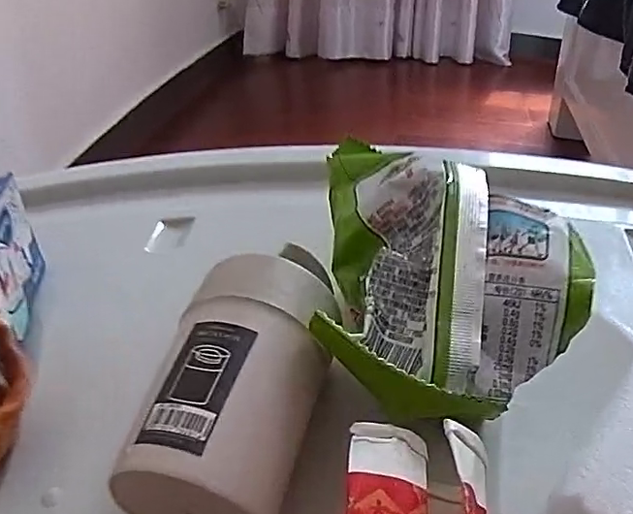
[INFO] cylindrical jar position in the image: (x=220, y=403)
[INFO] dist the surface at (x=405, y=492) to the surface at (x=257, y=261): 8 centimetres
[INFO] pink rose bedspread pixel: pink rose bedspread not visible
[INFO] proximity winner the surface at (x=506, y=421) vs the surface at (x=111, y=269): the surface at (x=506, y=421)
